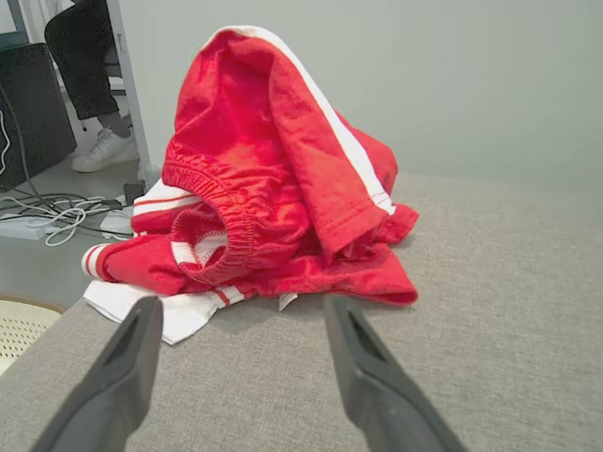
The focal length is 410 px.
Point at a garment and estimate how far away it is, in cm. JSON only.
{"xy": [270, 220], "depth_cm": 25.1}
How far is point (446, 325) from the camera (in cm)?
23.8
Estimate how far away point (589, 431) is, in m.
0.179
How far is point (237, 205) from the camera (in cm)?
24.4
